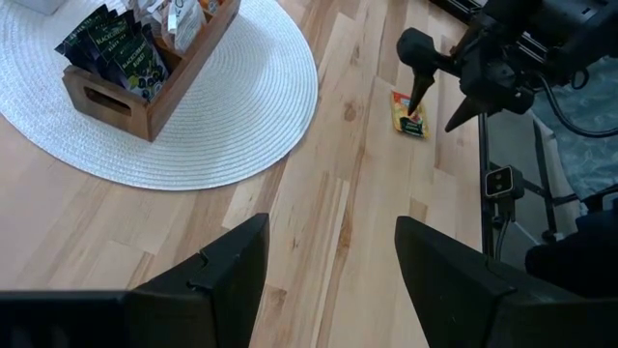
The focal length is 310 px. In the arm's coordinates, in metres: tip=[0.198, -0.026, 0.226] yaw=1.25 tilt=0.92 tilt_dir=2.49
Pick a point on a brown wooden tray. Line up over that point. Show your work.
Brown wooden tray: at (101, 100)
Spot straight below the gripper: (227, 305)
Gap right in the picture ≈ -0.144 m
Gap up in the picture ≈ 0.163 m
Picture right, in the arm's axes = (cos(yaw), sin(yaw)) = (cos(1.25), sin(1.25)) = (0.315, 0.949)
Picture up, in the arm's axes = (-sin(yaw), cos(yaw)) = (-0.949, 0.315)
Move = gap right · picture right + gap up · picture up = -0.144 · (0.315, 0.949) + 0.163 · (-0.949, 0.315) = (-0.200, -0.085) m
New position = tip + move = (0.198, -0.026) + (-0.200, -0.085) = (-0.002, -0.111) m
Distance to move = √((-0.200)² + (-0.085)²) = 0.217 m
Lined up before moving (within 0.02 m)? 0.217 ≥ 0.02, so no
